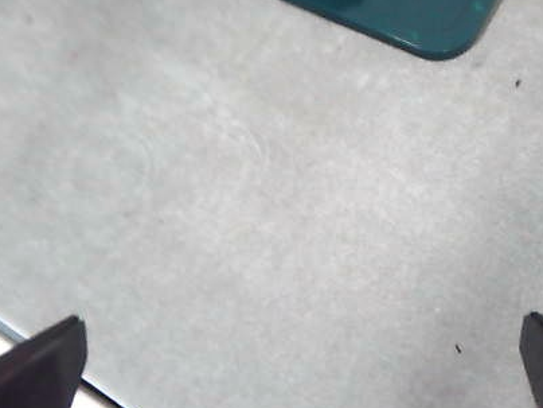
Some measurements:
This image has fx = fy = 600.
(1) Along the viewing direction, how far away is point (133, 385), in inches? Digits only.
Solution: 12.0
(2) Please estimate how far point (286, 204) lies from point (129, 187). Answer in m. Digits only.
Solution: 0.089
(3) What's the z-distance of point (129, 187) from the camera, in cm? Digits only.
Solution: 34.2
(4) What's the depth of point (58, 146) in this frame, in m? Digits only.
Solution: 0.357
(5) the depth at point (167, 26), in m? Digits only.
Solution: 0.376
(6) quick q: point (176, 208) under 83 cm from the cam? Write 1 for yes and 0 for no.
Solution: 1
